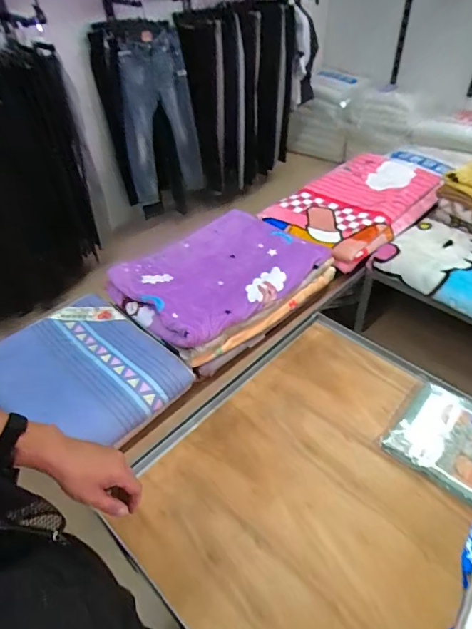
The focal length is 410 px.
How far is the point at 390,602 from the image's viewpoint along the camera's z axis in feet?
2.843

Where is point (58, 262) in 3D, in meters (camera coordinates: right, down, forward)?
(-0.903, -0.263, 2.089)

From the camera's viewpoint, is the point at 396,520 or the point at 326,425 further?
the point at 326,425

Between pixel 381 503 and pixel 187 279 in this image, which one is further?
pixel 187 279

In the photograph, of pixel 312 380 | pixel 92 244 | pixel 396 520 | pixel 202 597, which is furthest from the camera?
pixel 92 244

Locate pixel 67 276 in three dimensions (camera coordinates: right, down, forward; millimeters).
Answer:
(-885, -200, 2152)

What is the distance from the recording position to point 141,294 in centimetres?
128.3

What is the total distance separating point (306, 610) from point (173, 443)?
0.492m

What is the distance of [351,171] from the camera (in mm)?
1902

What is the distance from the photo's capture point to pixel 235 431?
1149mm

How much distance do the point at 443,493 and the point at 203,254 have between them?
0.992 m

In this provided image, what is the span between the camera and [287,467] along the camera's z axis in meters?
1.097

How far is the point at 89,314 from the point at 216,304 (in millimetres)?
412

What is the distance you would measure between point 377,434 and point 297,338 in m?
0.417

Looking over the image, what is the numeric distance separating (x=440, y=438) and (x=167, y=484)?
0.718 meters

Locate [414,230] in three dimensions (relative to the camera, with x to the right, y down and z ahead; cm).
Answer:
(72.2, -33.9, 165.8)

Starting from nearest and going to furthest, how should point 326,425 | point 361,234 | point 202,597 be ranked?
point 202,597 → point 326,425 → point 361,234

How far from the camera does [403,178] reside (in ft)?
6.053

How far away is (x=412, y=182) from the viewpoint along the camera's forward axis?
1.834 m

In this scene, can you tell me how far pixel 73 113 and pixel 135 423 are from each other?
1295mm

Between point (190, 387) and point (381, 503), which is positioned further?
point (190, 387)

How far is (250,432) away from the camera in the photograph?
3.772 ft

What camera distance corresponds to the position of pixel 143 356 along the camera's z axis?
3.923 feet
